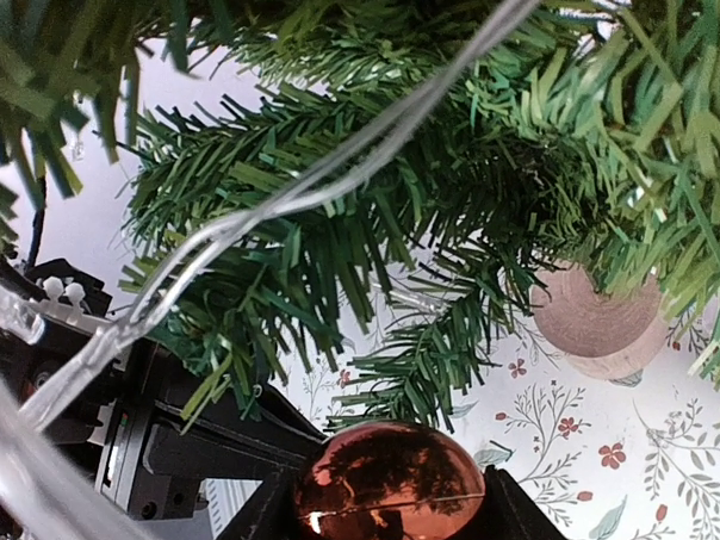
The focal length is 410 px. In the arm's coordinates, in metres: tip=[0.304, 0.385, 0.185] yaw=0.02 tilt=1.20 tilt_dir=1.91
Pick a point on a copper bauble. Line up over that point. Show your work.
Copper bauble: pixel (390, 488)
Going straight down, the gripper lands at: (388, 491)
Offset right in the image: about 0.016 m
Offset up in the image: about -0.003 m
Image right, in the arm's axes = (cos(yaw), sin(yaw)) = (cos(0.02), sin(0.02)) = (1.000, 0.020)
Image up, in the arm's axes = (-sin(yaw), cos(yaw)) = (-0.020, 1.000)
Move = offset right * image right + offset up * image up = 0.016 * (1.000, 0.020) + (-0.003) * (-0.020, 1.000) = (0.016, -0.003) m
Target = tip + move = (0.304, 0.385) + (0.016, -0.003) = (0.320, 0.382) m
Length of the move = sqrt(0.016^2 + (-0.003)^2) = 0.016 m
Lined up before moving (within 0.02 m)? 0.016 < 0.02, so yes
